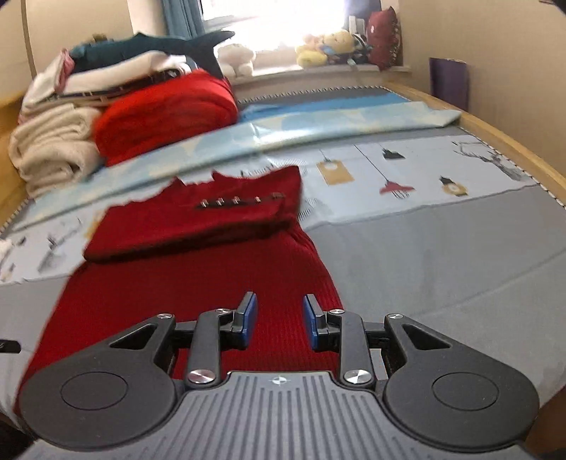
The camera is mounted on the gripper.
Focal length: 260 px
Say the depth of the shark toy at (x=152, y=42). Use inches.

31.5

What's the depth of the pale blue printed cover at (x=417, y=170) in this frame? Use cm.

52.8

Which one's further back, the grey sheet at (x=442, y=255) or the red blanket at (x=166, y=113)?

red blanket

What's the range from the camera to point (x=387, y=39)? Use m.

1.055

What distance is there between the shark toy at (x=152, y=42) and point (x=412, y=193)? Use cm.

113.8

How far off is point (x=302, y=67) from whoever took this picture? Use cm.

121.4

